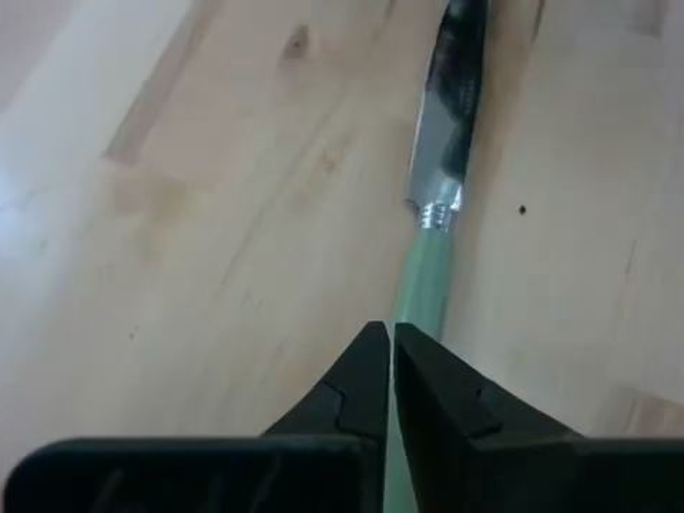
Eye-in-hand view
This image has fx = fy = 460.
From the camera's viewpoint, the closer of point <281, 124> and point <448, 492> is point <448, 492>.
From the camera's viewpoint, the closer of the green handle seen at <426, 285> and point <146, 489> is point <146, 489>.
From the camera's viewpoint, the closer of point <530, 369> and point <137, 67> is point <530, 369>.
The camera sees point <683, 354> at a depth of 5.2 inches.
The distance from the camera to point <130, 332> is 5.6 inches.
